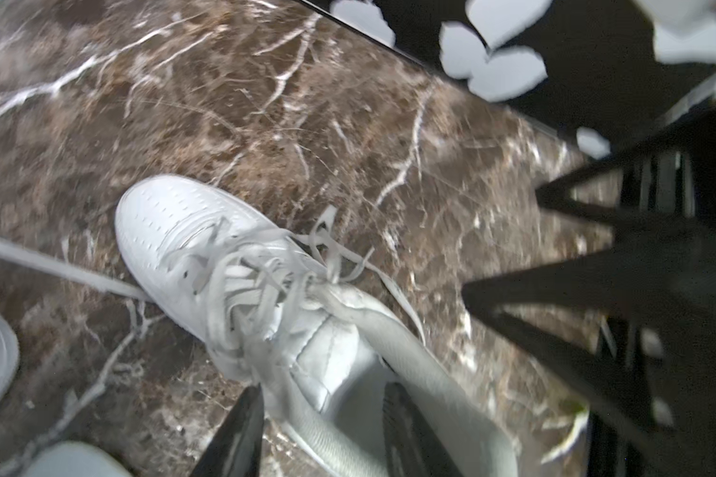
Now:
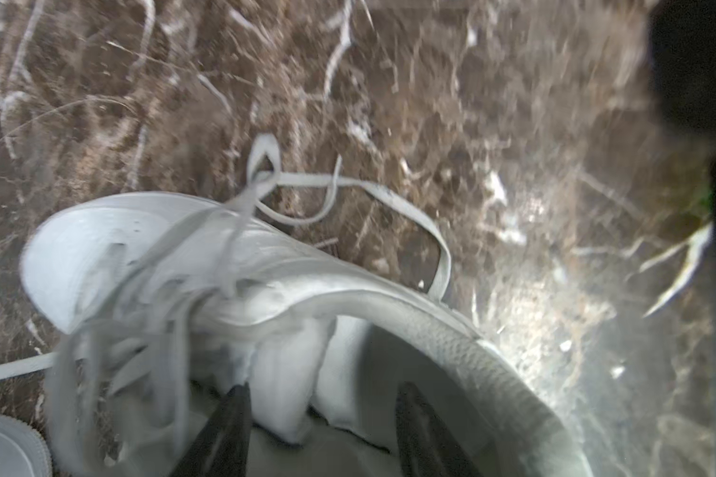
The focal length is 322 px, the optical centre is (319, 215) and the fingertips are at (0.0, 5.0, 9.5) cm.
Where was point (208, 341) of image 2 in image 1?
[308, 302]
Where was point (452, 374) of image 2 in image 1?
[439, 399]
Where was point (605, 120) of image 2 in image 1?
[541, 316]
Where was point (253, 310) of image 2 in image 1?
[347, 297]
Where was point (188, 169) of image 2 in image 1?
[260, 198]
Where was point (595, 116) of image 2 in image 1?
[535, 311]
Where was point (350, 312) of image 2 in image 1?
[375, 340]
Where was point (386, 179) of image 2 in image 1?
[397, 280]
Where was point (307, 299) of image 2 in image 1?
[373, 310]
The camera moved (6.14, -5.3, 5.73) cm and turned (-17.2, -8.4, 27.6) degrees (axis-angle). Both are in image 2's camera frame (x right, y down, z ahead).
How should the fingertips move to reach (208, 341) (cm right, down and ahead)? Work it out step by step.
In image 1: (308, 302)
Lens distortion: small
Corrected for the turn = (308, 302) rotated by (17.2, 8.4, -27.6) degrees = (372, 191)
Disparity in x = 372 - 208 = 164 px
Pixels from centre = 372 - 319 = 53 px
Depth = (focal length * move right - pixels from centre * move ahead) / disparity = (322 * 6.14 - 53 * 5.73) / 164 = (1977.08 - 303.69) / 164 = 1673.39 / 164 = 10.2 cm
Right of the camera ≈ -3.5 cm
Down from the camera ≈ 3.8 cm
From the fingertips = (right, down, depth) - fingertips = (-3.5, 3.8, 10.2) - (0.0, 5.0, 9.5) = (-3.5, -1.2, 0.7) cm
Between the fingers? maybe
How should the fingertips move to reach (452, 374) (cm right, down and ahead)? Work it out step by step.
In image 1: (439, 399)
Lens distortion: small
Corrected for the turn = (439, 399) rotated by (17.2, 8.4, -27.6) degrees = (532, 216)
Disparity in y = 216 - 374 = -158 px
Pixels from centre = 216 - 215 = 1 px
Depth = (focal length * move down - pixels from centre * move ahead) / disparity = (322 * (-5.3) - 1 * 5.73) / (-158) = (-1706.6 - 5.73) / (-158) = -1712.33 / (-158) = 10.8 cm
Right of the camera ≈ 4.5 cm
Down from the camera ≈ 5.1 cm
From the fingertips = (right, down, depth) - fingertips = (4.5, 5.1, 10.8) - (0.0, 5.0, 9.5) = (4.5, 0.1, 1.3) cm
Between the fingers? maybe
